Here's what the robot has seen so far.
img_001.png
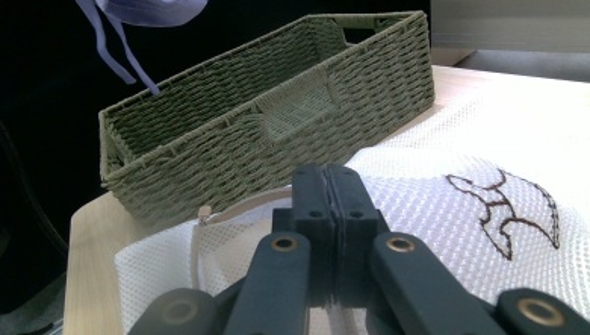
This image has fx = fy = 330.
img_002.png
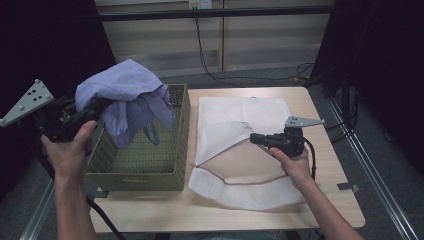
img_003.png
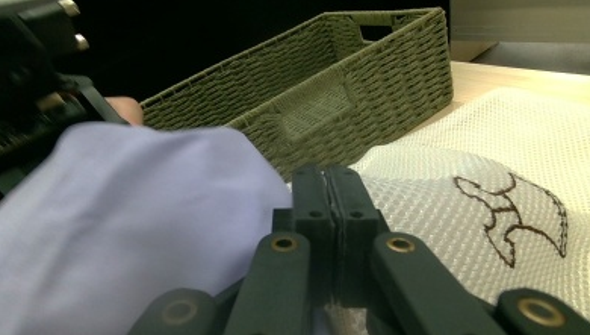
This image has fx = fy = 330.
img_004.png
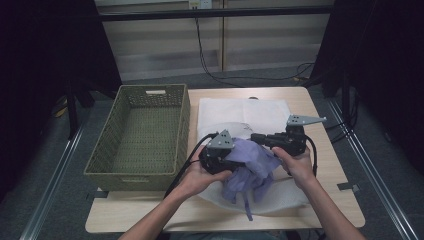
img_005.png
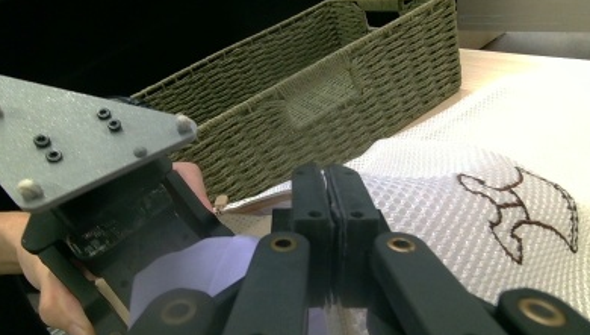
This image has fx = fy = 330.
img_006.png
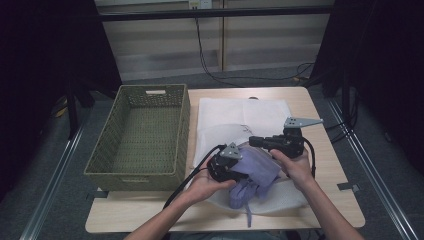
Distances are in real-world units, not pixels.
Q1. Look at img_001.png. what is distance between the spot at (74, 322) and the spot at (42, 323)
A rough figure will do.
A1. 1256 mm

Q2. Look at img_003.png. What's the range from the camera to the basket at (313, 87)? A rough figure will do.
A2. 332 mm

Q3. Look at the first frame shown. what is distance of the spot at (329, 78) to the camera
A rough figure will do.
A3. 341 mm

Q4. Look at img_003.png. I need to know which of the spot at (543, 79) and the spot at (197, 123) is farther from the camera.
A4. the spot at (197, 123)

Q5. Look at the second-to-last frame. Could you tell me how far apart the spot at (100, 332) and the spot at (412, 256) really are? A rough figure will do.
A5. 136 mm

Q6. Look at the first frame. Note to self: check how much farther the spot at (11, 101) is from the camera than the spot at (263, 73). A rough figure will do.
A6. 323 mm

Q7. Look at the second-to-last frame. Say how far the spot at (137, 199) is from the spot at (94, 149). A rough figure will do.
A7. 46 mm

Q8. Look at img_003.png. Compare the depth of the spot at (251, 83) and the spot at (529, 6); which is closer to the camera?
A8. the spot at (251, 83)

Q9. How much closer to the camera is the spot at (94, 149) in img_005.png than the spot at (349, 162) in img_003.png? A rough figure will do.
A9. 267 mm

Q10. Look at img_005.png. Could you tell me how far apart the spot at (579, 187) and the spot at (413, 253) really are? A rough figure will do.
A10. 259 mm

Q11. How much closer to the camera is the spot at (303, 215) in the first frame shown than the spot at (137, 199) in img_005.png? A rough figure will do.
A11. 70 mm

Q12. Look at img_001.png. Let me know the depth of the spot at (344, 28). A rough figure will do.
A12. 507 mm

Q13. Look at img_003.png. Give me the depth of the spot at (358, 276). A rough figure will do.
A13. 81 mm

